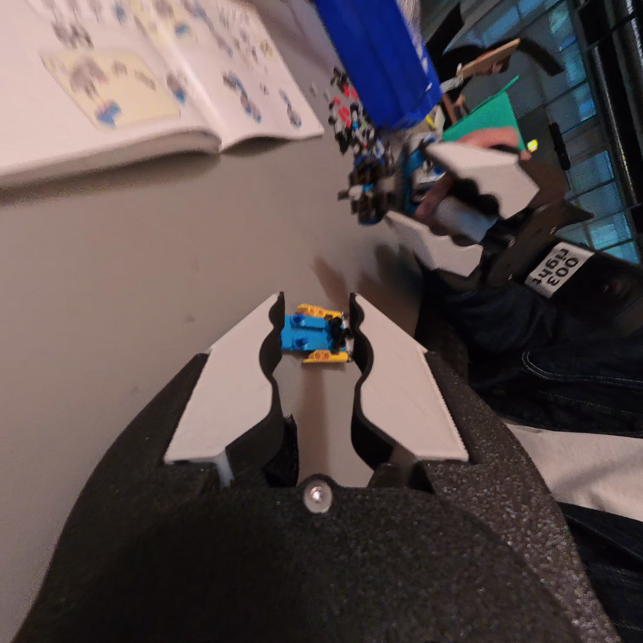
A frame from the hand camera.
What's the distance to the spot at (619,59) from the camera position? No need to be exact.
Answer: 378 centimetres
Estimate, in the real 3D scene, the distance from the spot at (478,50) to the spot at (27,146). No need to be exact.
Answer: 312 centimetres
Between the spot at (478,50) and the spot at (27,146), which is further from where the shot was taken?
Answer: the spot at (478,50)
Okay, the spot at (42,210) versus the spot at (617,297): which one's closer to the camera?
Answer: the spot at (42,210)
